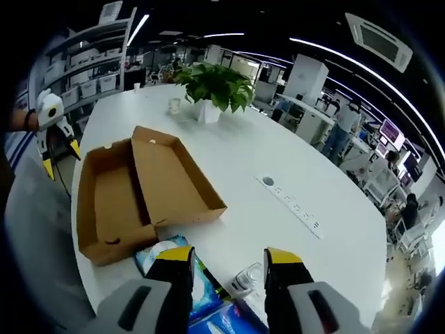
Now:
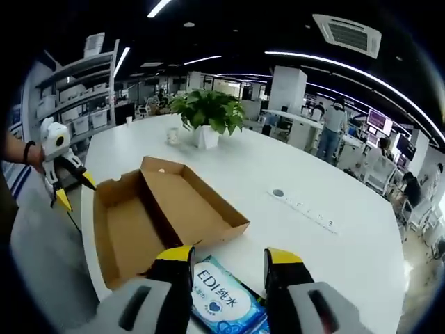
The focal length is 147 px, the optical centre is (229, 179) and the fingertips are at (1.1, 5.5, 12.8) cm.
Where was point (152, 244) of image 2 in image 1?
[130, 214]
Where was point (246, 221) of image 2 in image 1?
[223, 205]
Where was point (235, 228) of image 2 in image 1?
[212, 211]
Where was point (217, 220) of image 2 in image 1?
[195, 199]
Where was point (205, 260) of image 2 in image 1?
[171, 239]
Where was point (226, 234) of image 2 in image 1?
[201, 216]
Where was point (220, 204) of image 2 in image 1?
[202, 184]
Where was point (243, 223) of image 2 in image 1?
[220, 207]
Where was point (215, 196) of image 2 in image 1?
[198, 174]
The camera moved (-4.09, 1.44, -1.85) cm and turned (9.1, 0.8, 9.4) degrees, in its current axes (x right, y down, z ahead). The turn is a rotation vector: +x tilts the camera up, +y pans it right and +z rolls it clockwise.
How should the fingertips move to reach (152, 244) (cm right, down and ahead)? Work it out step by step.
Same point in image 1: (130, 214)
Lens distortion: too large to triangulate
Depth by eye ≈ 27.1 cm
Right of the camera ≈ -16.9 cm
Down from the camera ≈ 14.4 cm
From the fingertips = (right, down, depth) - fingertips = (-16.9, 14.4, 27.1) - (1.1, 5.5, 12.8) = (-18.0, 8.9, 14.3) cm
Between the fingers? no
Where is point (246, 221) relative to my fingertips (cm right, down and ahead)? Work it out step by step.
Same point in image 1: (223, 205)
Lens distortion: small
With the camera's turn undone = (223, 205) rotated by (-9.1, -0.8, -9.4) degrees = (227, 231)
Shift in x = 227 - 246 = -19 px
Pixels from centre = 227 - 229 = -2 px
Depth = (focal length × move right - pixels from centre × move ahead) / shift = (147 × (-4.09) - (-2) × (-1.85)) / (-19) = (-601.23 - 3.7) / (-19) = -604.93 / (-19) = 31.8 cm
Right of the camera ≈ 3.8 cm
Down from the camera ≈ 9.2 cm
From the fingertips = (right, down, depth) - fingertips = (3.8, 9.2, 31.8) - (1.1, 5.5, 12.8) = (2.7, 3.7, 19.0) cm
Between the fingers? no
